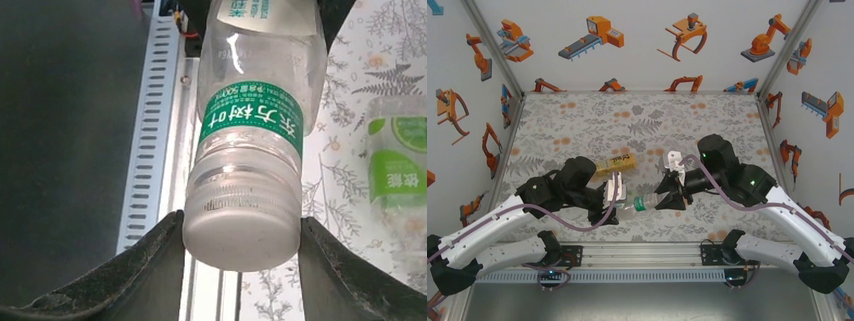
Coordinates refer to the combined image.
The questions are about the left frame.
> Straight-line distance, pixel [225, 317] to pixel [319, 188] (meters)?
0.157 m
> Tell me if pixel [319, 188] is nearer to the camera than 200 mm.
no
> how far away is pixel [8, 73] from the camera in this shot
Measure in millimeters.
558 mm
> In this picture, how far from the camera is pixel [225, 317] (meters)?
0.407 m
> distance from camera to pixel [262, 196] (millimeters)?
132 mm
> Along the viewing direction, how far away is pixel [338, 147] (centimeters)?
43.7 cm
